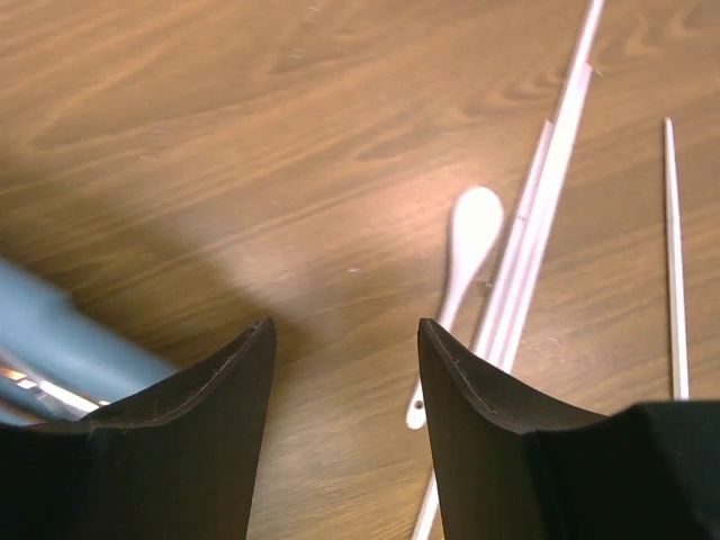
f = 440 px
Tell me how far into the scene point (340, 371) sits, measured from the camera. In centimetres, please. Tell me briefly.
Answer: From the viewpoint of this photo, point (340, 371) is 23.0 centimetres away.
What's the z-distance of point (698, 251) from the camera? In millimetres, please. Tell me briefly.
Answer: From where the picture was taken, point (698, 251) is about 221 millimetres away.
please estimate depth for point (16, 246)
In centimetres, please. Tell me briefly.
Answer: From the viewpoint of this photo, point (16, 246) is 23.3 centimetres away.
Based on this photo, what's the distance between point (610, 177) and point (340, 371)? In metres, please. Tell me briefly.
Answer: The vector from point (610, 177) to point (340, 371) has a length of 0.170 metres.
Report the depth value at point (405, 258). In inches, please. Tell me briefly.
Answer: Looking through the camera, point (405, 258) is about 8.9 inches away.
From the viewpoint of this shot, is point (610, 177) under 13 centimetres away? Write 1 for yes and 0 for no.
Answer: 0
